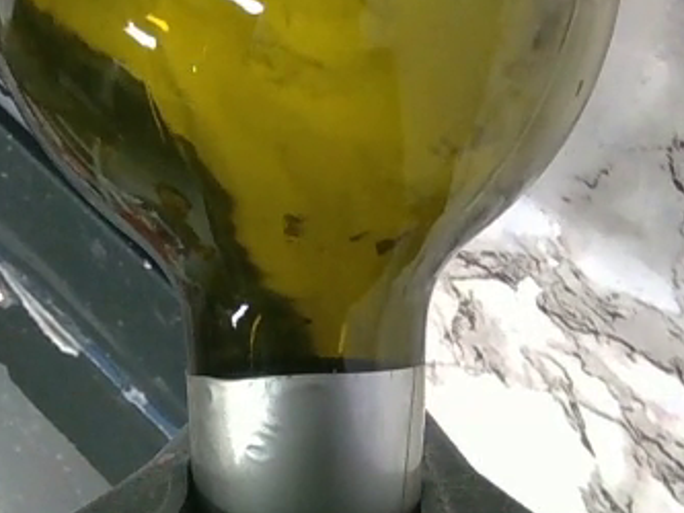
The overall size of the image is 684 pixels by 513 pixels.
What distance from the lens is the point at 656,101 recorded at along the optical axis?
6.79 inches

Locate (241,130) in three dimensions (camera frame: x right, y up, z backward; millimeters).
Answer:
(-9, 12, -76)

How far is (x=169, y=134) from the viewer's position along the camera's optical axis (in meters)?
0.08

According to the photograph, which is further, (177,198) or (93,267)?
(93,267)

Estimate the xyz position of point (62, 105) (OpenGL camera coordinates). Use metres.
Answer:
(-0.029, 0.015, -0.085)

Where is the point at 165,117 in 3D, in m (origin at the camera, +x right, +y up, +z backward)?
(-0.017, 0.013, -0.079)

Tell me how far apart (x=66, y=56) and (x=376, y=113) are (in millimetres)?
32

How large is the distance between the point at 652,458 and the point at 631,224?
6.3 cm

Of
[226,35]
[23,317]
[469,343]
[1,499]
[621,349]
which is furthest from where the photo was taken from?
[1,499]

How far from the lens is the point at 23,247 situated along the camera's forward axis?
0.33 m

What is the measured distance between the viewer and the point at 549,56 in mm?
82

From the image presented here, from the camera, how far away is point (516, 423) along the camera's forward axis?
0.22m

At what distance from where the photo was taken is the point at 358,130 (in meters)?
0.08

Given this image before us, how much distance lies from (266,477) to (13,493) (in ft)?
1.30

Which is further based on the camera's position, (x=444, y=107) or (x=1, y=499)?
(x=1, y=499)

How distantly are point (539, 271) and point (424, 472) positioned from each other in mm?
104

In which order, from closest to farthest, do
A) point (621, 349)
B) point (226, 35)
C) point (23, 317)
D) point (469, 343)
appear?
1. point (226, 35)
2. point (621, 349)
3. point (469, 343)
4. point (23, 317)

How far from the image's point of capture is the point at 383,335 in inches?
3.56

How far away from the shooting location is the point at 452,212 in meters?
0.09

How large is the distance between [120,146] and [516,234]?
0.14 m

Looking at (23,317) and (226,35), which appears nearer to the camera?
(226,35)

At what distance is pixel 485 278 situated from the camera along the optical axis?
0.697ft

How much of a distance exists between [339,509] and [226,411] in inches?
0.65
